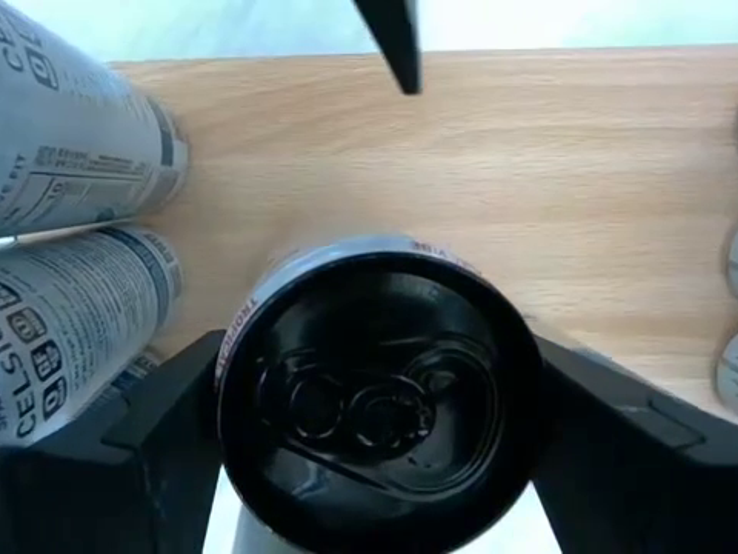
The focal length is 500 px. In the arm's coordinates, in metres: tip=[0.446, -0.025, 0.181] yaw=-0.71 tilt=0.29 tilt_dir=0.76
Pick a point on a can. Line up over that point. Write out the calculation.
Can: pixel (380, 368)
Going straight down, the gripper lands at: (364, 363)
Offset right in the picture ≈ -0.001 m
Offset up in the picture ≈ 0.006 m
Picture right, in the arm's axes = (cos(yaw), sin(yaw)) = (cos(-0.71), sin(-0.71)) = (0.758, -0.652)
Picture up, in the arm's axes = (-sin(yaw), cos(yaw)) = (0.652, 0.758)
Move = offset right × picture right + offset up × picture up = -0.001 × (0.758, -0.652) + 0.006 × (0.652, 0.758) = (0.003, 0.005) m
New position = tip + move = (0.446, -0.025) + (0.003, 0.005) = (0.449, -0.020) m
Distance to move = √(0.003² + 0.005²) = 0.006 m
Lined up to begin with (within 0.02 m)? 0.006 < 0.02, so yes
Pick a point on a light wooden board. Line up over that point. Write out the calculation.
Light wooden board: pixel (557, 166)
Going straight down, the gripper lands at: (364, 363)
Offset right in the picture ≈ 0.108 m
Offset up in the picture ≈ 0.063 m
Picture right, in the arm's axes = (cos(yaw), sin(yaw)) = (cos(-0.71), sin(-0.71)) = (0.758, -0.652)
Picture up, in the arm's axes = (-sin(yaw), cos(yaw)) = (0.652, 0.758)
Move = offset right × picture right + offset up × picture up = 0.108 × (0.758, -0.652) + 0.063 × (0.652, 0.758) = (0.123, -0.023) m
New position = tip + move = (0.446, -0.025) + (0.123, -0.023) = (0.569, -0.048) m
Distance to move = √(0.123² + (-0.023)²) = 0.125 m
Lined up to begin with (within 0.02 m)? 0.125 ≥ 0.02, so no
